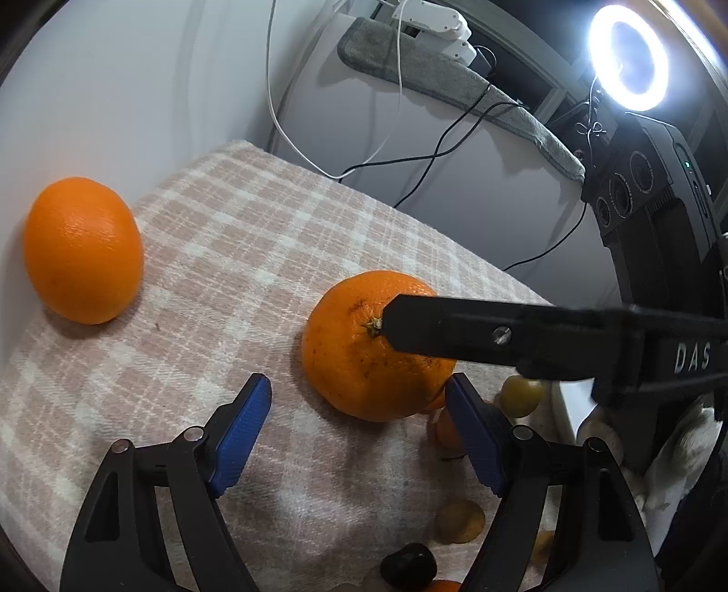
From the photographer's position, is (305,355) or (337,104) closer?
(305,355)

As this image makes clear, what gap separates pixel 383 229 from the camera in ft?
0.819

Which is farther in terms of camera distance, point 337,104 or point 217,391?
point 337,104

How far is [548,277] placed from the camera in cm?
49.8

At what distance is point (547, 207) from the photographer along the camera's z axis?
0.393 m

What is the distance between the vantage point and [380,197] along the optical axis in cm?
44.6

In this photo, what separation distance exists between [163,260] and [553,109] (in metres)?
1.371

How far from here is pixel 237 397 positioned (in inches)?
3.58

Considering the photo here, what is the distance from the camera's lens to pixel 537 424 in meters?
0.186

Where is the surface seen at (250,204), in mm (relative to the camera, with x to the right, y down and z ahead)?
(-84, -75, 196)

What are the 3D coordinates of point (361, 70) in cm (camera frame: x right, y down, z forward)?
(0.2, -32.1, 29.0)

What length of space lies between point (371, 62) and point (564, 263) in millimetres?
514

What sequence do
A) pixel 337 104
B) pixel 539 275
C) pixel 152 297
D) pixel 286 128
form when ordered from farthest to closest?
pixel 539 275, pixel 286 128, pixel 337 104, pixel 152 297

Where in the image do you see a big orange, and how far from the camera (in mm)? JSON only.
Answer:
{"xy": [359, 359], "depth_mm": 105}

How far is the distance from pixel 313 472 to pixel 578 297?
686 millimetres

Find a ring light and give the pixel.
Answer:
(629,57)

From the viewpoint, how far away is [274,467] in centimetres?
9.9

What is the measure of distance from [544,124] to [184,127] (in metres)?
1.295

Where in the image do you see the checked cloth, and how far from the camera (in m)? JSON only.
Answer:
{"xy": [218, 273], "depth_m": 0.149}

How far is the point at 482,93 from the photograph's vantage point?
28.4 centimetres
